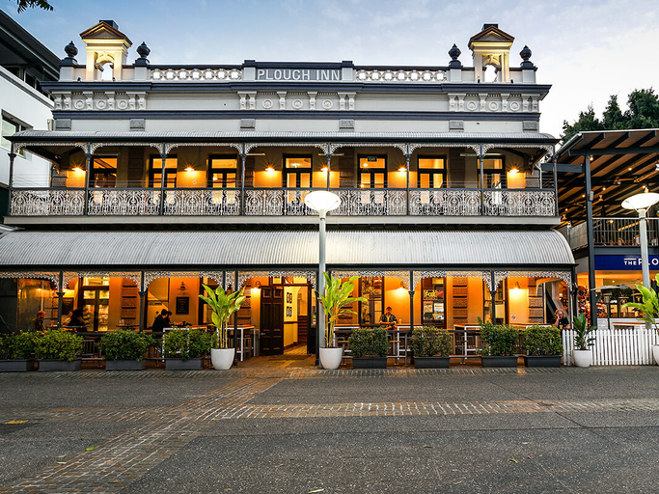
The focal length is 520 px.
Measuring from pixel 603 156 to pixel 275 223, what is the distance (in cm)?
1111

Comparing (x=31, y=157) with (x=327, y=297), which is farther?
(x=31, y=157)

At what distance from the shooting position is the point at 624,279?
22577 mm

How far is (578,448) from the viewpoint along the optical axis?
18.5ft

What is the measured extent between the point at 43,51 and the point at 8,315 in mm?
11872

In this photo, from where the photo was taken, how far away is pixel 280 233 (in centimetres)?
1635

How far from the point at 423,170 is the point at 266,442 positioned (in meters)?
14.2

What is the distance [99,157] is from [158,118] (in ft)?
8.43

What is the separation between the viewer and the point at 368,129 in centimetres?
1883

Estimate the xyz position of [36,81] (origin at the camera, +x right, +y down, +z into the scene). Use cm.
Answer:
(-1305, -736, 2303)

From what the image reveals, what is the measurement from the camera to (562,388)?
31.4 feet

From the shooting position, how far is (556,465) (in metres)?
5.07

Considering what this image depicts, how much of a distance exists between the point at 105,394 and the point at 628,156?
1719 cm

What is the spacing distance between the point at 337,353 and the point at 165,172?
9.93 meters

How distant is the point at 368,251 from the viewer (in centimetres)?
1532

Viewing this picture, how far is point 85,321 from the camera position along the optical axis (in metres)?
19.0

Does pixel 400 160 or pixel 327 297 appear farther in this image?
pixel 400 160

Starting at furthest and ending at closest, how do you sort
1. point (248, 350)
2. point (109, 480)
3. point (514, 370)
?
point (248, 350)
point (514, 370)
point (109, 480)

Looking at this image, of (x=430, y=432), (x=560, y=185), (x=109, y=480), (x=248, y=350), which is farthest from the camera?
(x=560, y=185)

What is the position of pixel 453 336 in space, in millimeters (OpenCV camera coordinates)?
(3498, 2509, 14619)

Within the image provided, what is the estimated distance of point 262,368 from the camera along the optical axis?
13593mm

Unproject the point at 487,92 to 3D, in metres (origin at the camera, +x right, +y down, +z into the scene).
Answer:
(5.73, -5.61, 18.84)

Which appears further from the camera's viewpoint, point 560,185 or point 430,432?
point 560,185
